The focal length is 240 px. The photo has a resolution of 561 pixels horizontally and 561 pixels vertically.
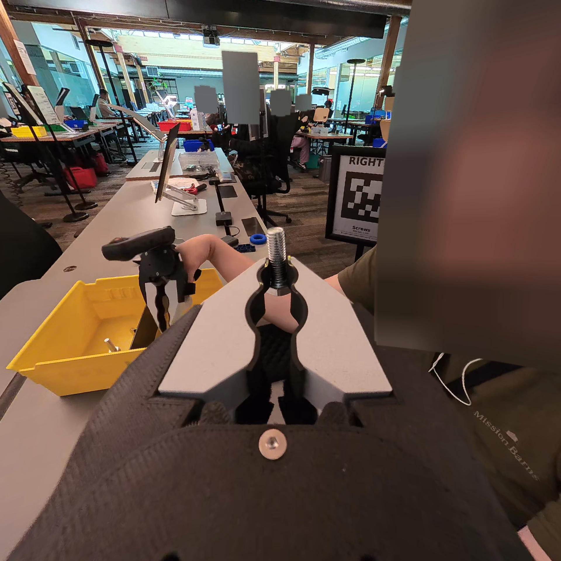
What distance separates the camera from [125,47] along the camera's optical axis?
4.97m

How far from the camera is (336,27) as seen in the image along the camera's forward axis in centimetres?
492.1

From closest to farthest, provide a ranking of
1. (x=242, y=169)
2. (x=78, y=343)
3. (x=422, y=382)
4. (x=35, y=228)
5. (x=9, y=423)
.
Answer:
(x=422, y=382) → (x=9, y=423) → (x=78, y=343) → (x=35, y=228) → (x=242, y=169)

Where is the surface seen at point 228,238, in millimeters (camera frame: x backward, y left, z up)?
(-911, 203, 163)

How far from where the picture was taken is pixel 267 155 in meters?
2.01

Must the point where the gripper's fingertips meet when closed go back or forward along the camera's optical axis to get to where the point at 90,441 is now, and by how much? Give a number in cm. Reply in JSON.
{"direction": "back", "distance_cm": 9.8}

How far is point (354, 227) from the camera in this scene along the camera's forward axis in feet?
2.67

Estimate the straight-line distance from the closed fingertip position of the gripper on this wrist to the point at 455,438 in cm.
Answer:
11.8

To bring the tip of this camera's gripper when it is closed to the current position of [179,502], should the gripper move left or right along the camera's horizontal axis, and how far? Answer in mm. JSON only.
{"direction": "left", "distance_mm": 18}

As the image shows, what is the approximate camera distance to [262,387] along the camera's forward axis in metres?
0.42

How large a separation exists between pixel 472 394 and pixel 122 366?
505 millimetres

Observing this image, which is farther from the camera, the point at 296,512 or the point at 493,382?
the point at 493,382

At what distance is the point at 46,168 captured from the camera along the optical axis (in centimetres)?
371.3

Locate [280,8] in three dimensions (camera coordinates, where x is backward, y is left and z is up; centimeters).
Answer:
(-455.4, 0.8, 527.1)

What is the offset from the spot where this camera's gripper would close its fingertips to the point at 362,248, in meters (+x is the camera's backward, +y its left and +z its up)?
(-0.715, -0.303, 0.102)

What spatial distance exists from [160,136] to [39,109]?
1.67 meters

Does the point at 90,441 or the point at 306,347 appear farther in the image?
the point at 306,347

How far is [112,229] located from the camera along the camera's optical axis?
3.319 ft

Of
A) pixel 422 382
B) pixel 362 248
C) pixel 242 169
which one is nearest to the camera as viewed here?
pixel 422 382

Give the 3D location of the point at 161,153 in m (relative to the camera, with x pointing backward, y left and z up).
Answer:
(-2.064, 1.042, 1.111)

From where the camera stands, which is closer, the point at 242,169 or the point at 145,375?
the point at 145,375

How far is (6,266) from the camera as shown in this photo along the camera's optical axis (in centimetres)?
76.3

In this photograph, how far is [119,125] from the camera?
4890 mm

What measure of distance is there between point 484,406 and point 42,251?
54.71 inches

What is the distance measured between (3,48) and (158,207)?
6599 millimetres

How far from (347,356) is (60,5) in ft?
22.53
